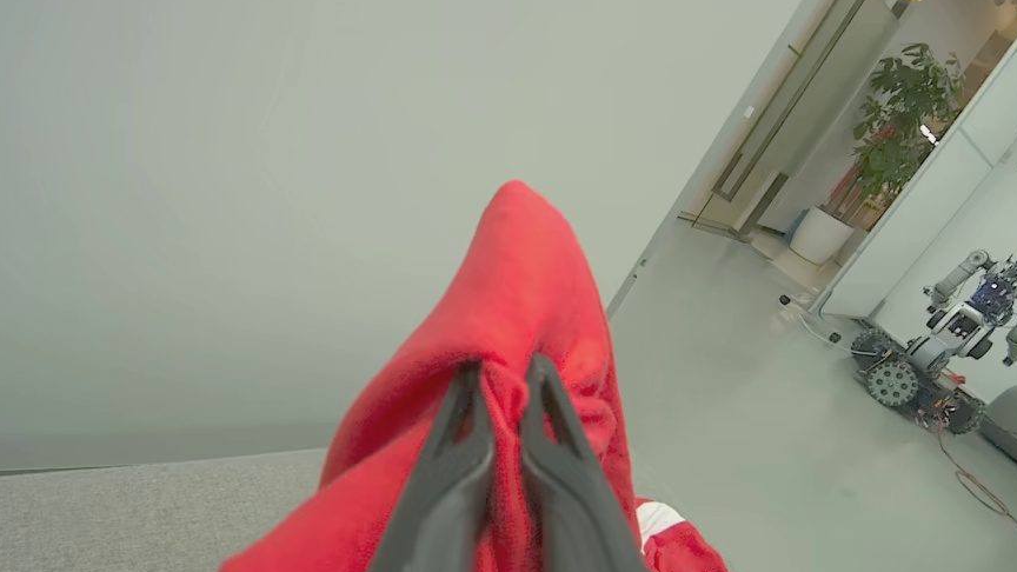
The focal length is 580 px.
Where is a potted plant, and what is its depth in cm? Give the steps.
Pixel: (898, 100)
Edges: (843, 244), (934, 55)
Apparent size = sqrt((934 - 843)**2 + (244 - 55)**2) = 210 px
Physical size ~ 122.1 cm
Depth = focal length * physical size / apparent size = 580 * 122.1 / 210 = 337.2 cm
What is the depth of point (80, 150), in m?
0.458
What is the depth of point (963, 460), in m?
2.478
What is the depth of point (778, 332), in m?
2.890
